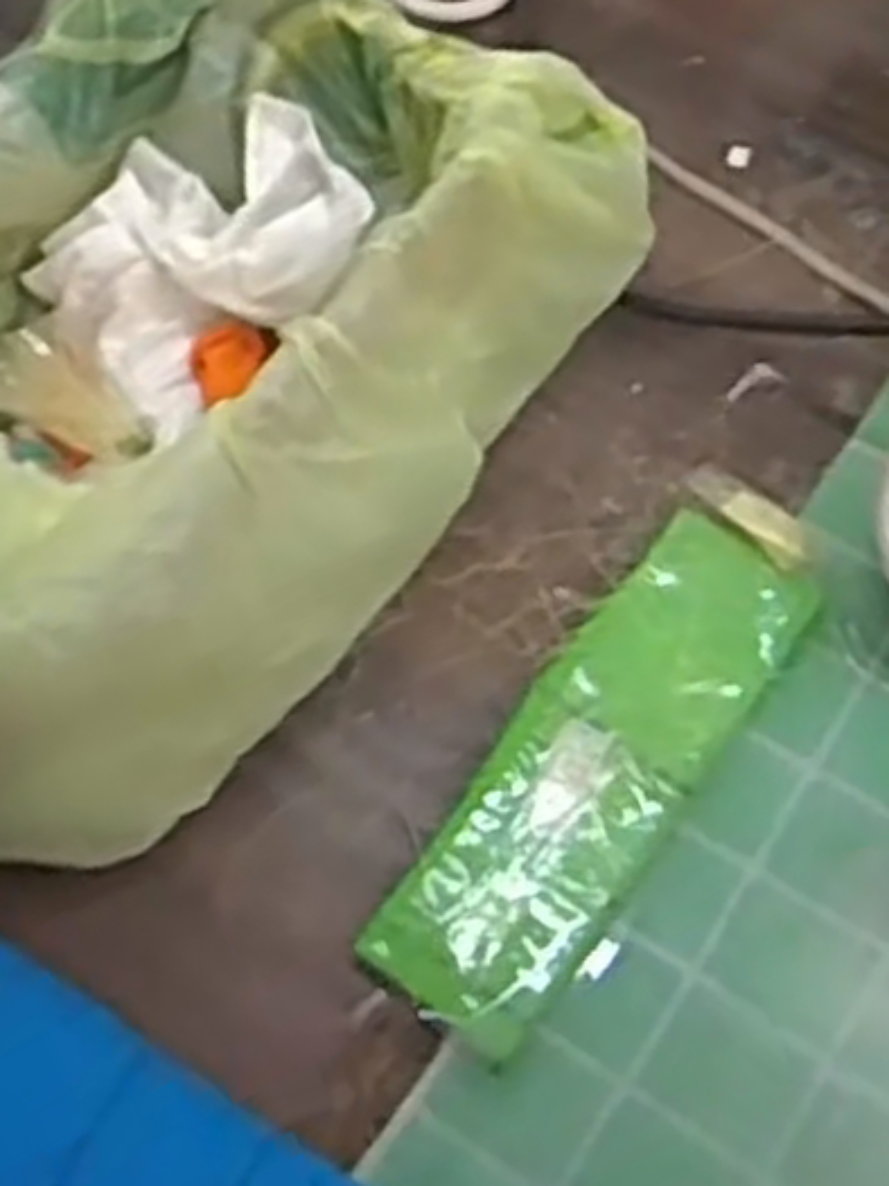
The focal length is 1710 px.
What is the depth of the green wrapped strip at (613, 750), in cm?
52.6
